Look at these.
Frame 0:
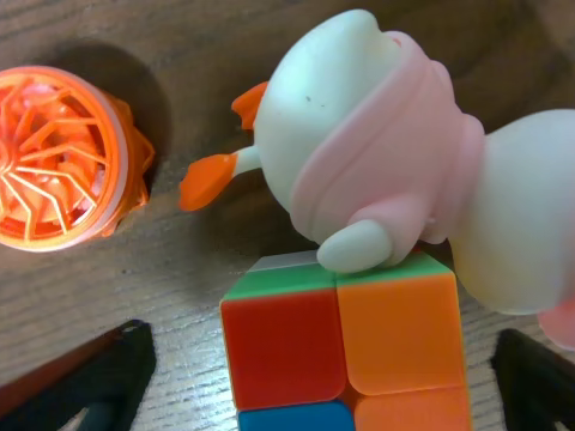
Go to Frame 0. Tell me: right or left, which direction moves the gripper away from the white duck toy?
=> Left.
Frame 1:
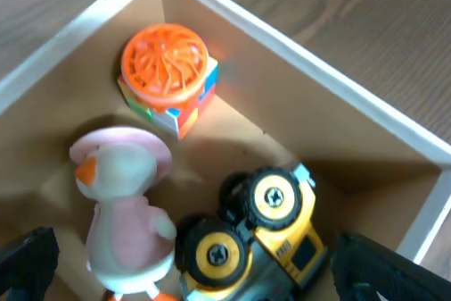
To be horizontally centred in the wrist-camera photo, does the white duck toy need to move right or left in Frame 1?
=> Right.
